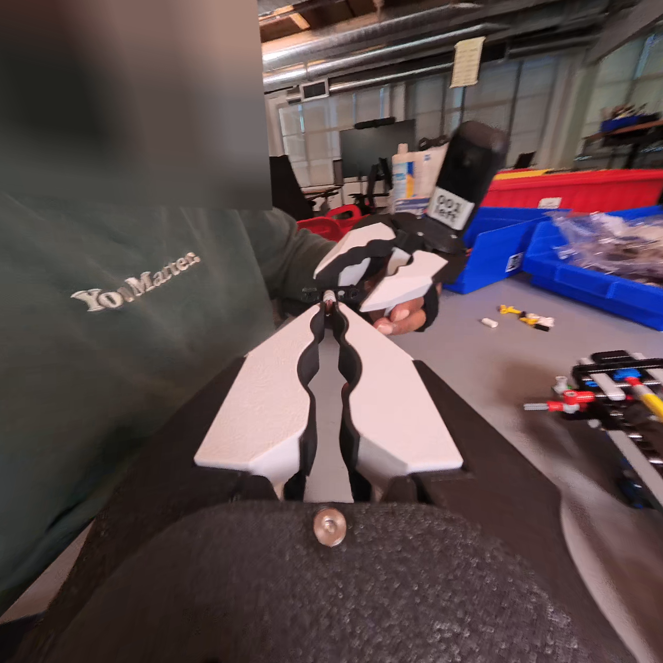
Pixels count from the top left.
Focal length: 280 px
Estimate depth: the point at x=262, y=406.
77 mm
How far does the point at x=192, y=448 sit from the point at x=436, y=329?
365 mm
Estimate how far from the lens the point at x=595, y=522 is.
167 mm
